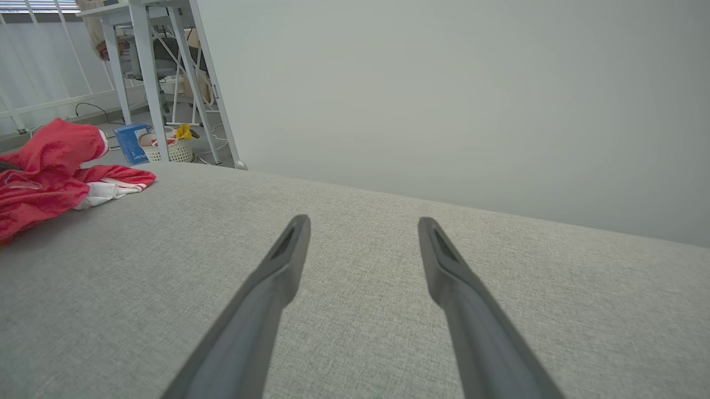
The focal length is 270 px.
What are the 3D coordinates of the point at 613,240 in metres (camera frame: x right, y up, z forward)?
(0.266, -0.043, 0.268)

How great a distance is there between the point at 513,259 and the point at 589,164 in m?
0.304

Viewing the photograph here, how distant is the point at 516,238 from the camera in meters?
0.274

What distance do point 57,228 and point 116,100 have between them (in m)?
3.111

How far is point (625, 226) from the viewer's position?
430 mm

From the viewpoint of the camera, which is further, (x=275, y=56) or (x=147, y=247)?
(x=275, y=56)

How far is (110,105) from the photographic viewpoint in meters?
2.531

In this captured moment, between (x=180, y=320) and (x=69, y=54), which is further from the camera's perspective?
(x=69, y=54)

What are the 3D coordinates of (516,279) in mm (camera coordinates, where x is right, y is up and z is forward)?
(133, -66, 220)

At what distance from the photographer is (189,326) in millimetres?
190

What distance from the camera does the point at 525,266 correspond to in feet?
0.766

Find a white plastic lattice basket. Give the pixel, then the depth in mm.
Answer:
(179, 152), 1368 mm

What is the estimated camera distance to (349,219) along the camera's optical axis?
0.304 m

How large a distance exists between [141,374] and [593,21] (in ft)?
1.926

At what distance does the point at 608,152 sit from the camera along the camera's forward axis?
1.301 feet

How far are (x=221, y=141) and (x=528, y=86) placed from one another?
1.738m

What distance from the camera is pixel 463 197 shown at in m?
0.531

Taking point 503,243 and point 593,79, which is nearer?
point 503,243
